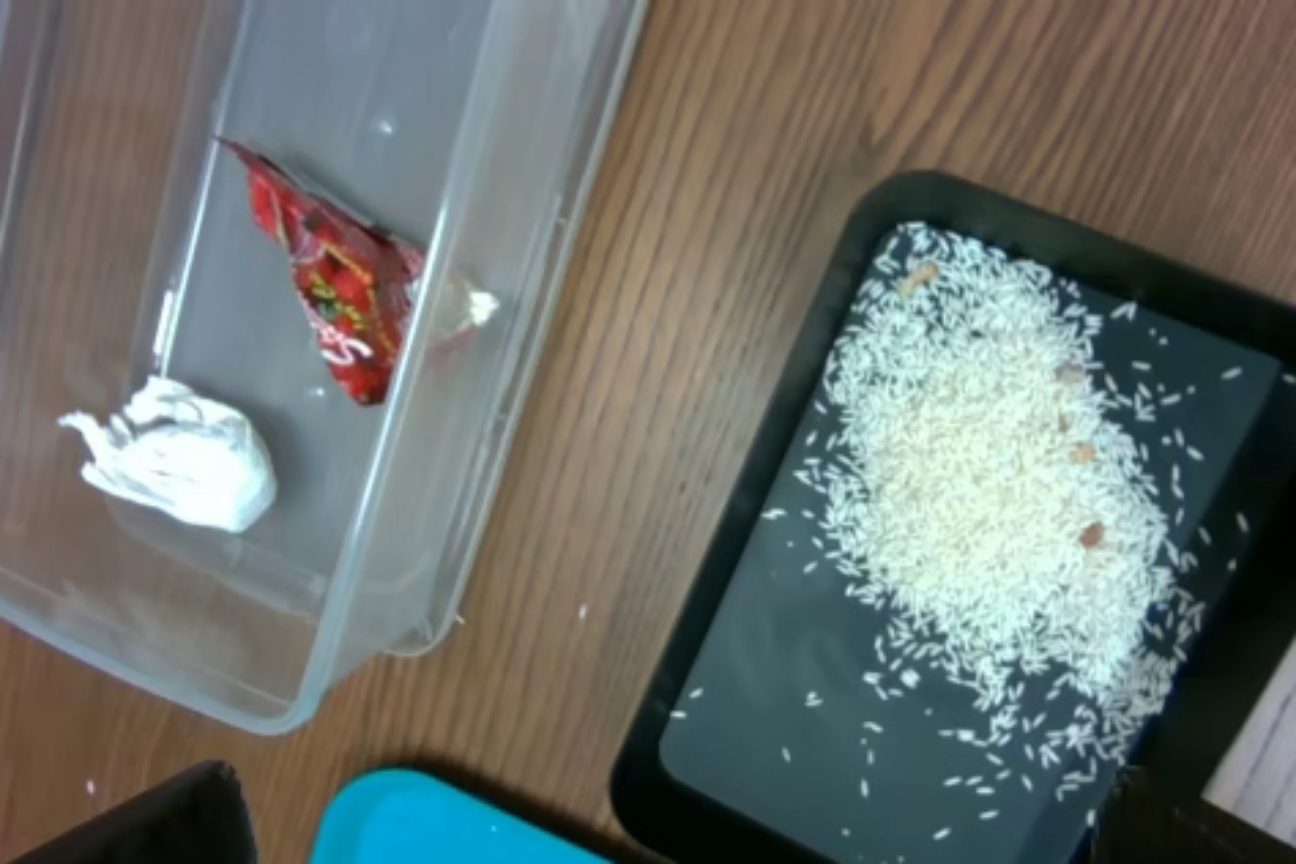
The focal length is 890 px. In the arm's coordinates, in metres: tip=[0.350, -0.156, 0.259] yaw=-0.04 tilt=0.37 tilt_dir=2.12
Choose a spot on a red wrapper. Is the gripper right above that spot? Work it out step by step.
Red wrapper: at (356, 263)
Spot straight below the gripper: (813, 495)
Gap right in the image ≈ -0.175 m
Gap up in the image ≈ 0.090 m
Image right, in the arm's axes = (cos(yaw), sin(yaw)) = (cos(-0.04), sin(-0.04)) = (0.999, -0.040)
Image up, in the arm's axes = (-sin(yaw), cos(yaw)) = (0.040, 0.999)
Move = gap right * image right + gap up * image up = -0.175 * (0.999, -0.040) + 0.090 * (0.040, 0.999) = (-0.171, 0.097) m
Goal = tip + move = (0.350, -0.156) + (-0.171, 0.097) = (0.179, -0.059) m
Distance to move = sqrt((-0.171)^2 + 0.097^2) = 0.197 m
Lined up (within 0.02 m)? 0.197 >= 0.02, so no
